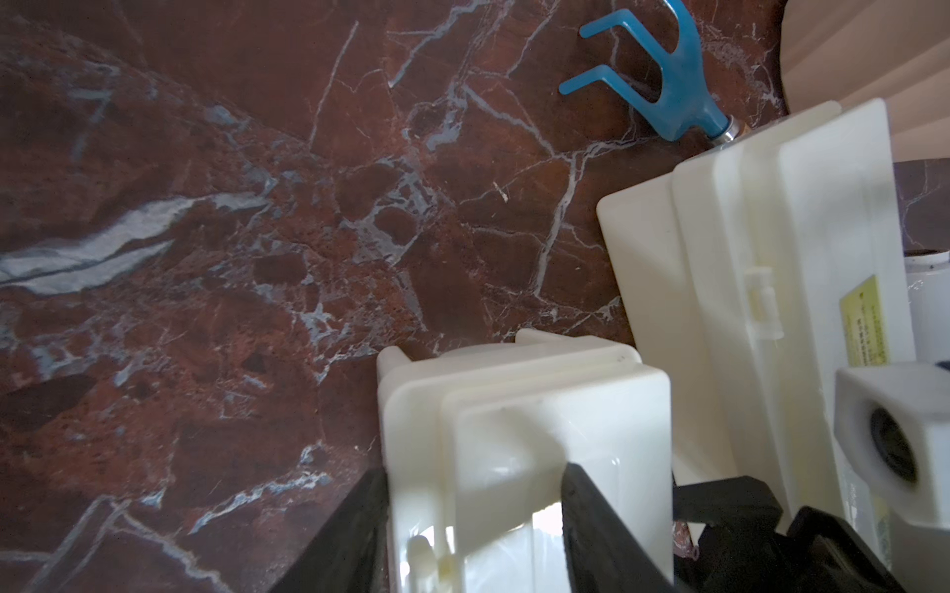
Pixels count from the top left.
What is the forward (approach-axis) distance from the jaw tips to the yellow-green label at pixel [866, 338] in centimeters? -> Around 6 cm.
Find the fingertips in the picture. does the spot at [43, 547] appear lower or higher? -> Lower.
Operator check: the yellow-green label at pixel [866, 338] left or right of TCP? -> Right.
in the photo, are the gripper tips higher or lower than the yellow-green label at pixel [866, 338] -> Lower.
